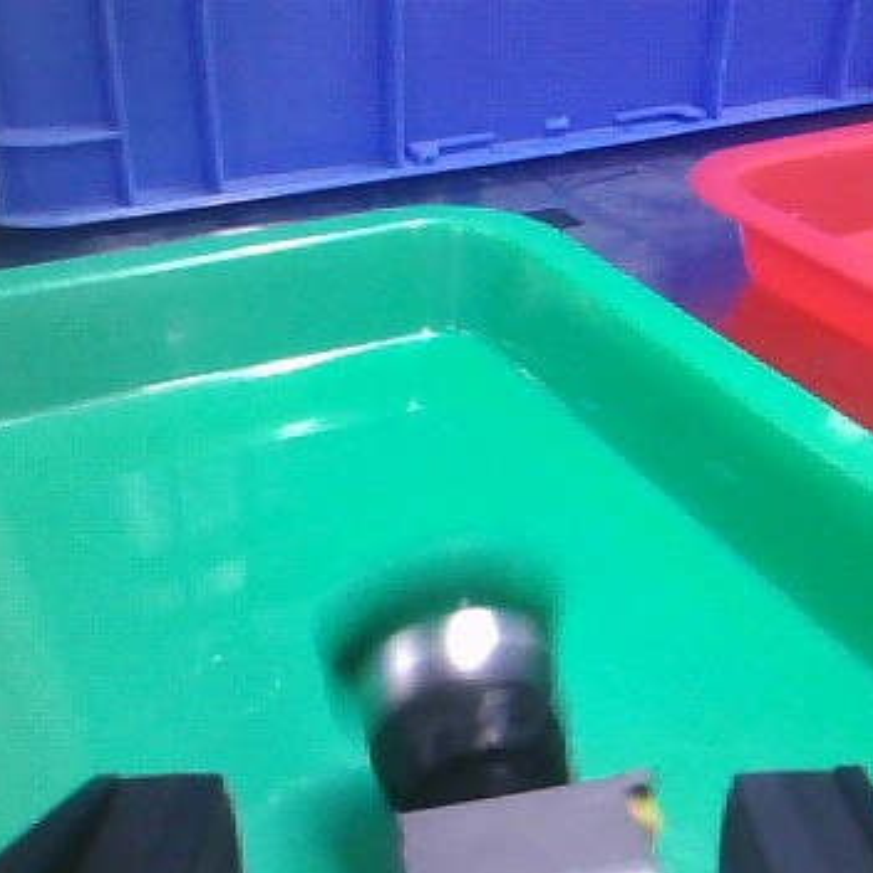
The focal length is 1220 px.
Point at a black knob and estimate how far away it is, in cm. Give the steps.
Pixel: (469, 708)
Endpoints: (364, 719), (553, 688)
Size in the image = sqrt((553 - 364)^2 + (719 - 688)^2) = 192 px
Physical size ≈ 3.0 cm
Distance from the camera = focal length * physical size / size in the image = 1220 * 3.0 / 192 = 19.1 cm
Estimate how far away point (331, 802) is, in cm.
20.4
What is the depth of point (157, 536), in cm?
26.2
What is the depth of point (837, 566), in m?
0.237
